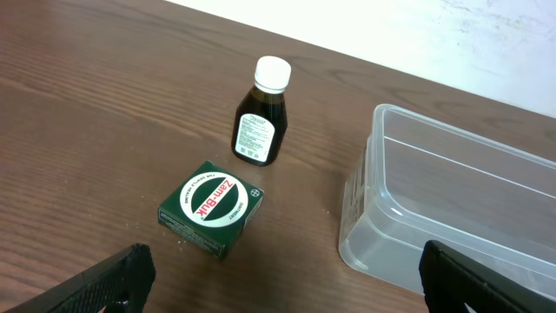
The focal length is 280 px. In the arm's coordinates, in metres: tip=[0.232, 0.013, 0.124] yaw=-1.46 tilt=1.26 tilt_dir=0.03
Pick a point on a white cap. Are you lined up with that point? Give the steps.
White cap: pixel (273, 70)
Going straight down, the gripper lands: below the image
Error right in the image ~ 0.001 m
Error up in the image ~ 0.180 m
Image right, in the arm's axes = (cos(yaw), sin(yaw)) = (cos(-1.46), sin(-1.46)) = (0.111, -0.994)
Image up, in the arm's axes = (-sin(yaw), cos(yaw)) = (0.994, 0.111)
Move = error right * image right + error up * image up = 0.001 * (0.111, -0.994) + 0.180 * (0.994, 0.111) = (0.179, 0.019) m
New position = tip + move = (0.232, 0.013) + (0.179, 0.019) = (0.411, 0.032) m
Length of the move = sqrt(0.179**2 + 0.019**2) = 0.180 m
Lined up (within 0.02 m)? 0.180 >= 0.02, so no
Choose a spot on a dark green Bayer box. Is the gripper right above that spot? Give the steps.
Dark green Bayer box: pixel (207, 211)
Going straight down, the gripper lands: below the image
Error right in the image ~ -0.031 m
Error up in the image ~ 0.088 m
Image right, in the arm's axes = (cos(yaw), sin(yaw)) = (cos(-1.46), sin(-1.46)) = (0.111, -0.994)
Image up, in the arm's axes = (-sin(yaw), cos(yaw)) = (0.994, 0.111)
Move = error right * image right + error up * image up = -0.031 * (0.111, -0.994) + 0.088 * (0.994, 0.111) = (0.084, 0.041) m
New position = tip + move = (0.232, 0.013) + (0.084, 0.041) = (0.316, 0.054) m
Length of the move = sqrt(0.084**2 + 0.041**2) = 0.093 m
Lined up (within 0.02 m)? 0.093 >= 0.02, so no
